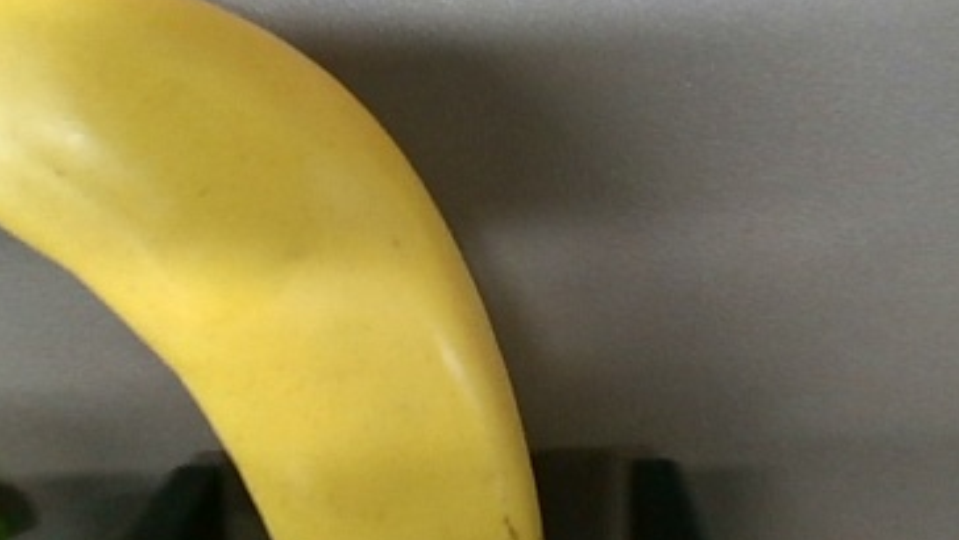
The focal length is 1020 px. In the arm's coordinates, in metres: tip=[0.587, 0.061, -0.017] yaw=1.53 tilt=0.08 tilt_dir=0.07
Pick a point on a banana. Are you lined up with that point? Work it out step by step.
Banana: at (119, 119)
Where the gripper would land: (429, 510)
Offset right in the image ≈ -0.030 m
Offset up in the image ≈ 0.071 m
Image right, in the arm's axes = (cos(yaw), sin(yaw)) = (cos(1.53), sin(1.53)) = (0.041, 0.999)
Image up, in the arm's axes = (-sin(yaw), cos(yaw)) = (-0.999, 0.041)
Move = offset right × image right + offset up × image up = -0.030 × (0.041, 0.999) + 0.071 × (-0.999, 0.041) = (-0.072, -0.027) m
Target = tip + move = (0.587, 0.061) + (-0.072, -0.027) = (0.515, 0.034) m
Length of the move = √((-0.072)² + (-0.027)²) = 0.077 m
Lined up (within 0.02 m)? 0.077 ≥ 0.02, so no
